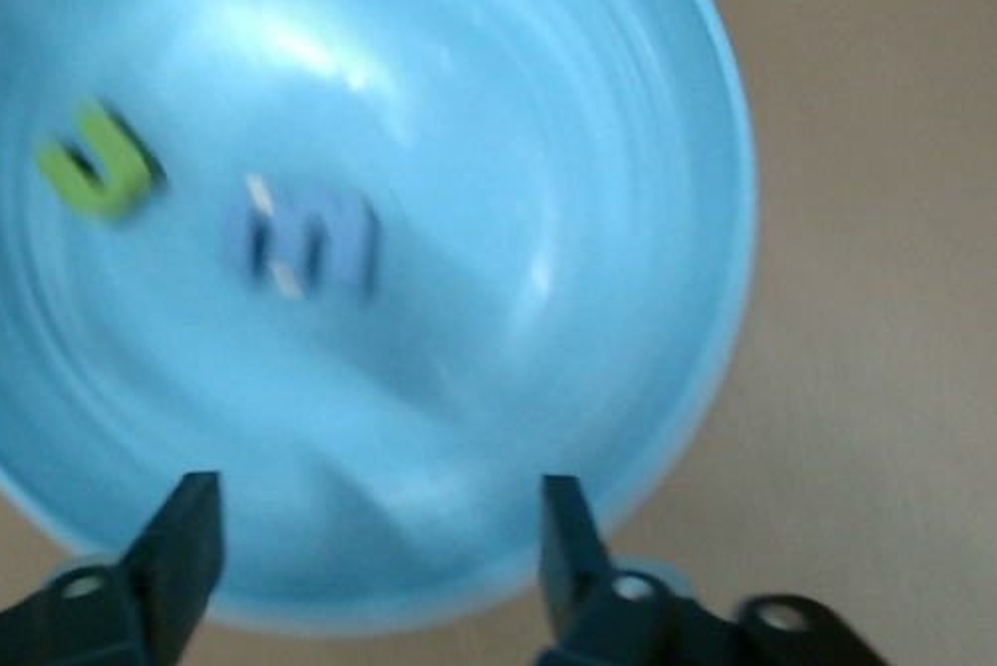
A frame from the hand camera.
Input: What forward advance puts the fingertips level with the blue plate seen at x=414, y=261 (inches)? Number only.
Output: 1.4
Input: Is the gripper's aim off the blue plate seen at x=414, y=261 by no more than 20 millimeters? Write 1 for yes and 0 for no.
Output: 0
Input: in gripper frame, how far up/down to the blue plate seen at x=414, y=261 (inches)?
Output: 2.2 up
